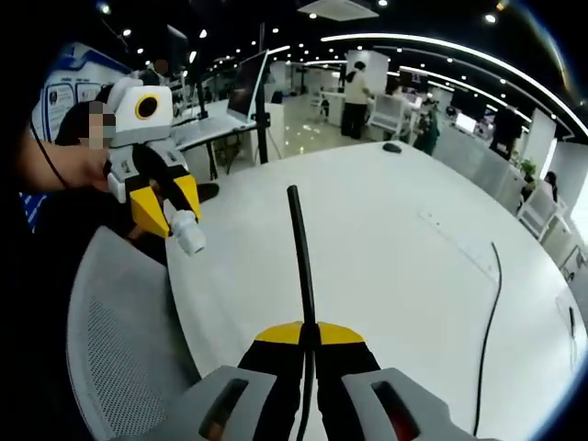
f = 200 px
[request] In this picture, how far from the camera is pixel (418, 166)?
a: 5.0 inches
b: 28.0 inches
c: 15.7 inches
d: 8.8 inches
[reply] b
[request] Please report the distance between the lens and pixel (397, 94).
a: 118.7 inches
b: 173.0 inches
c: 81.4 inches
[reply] c
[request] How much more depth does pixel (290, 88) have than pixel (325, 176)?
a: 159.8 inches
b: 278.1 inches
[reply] a
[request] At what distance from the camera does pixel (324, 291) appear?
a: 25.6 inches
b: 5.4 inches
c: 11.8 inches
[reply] c
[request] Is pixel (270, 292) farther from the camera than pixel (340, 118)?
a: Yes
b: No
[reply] b
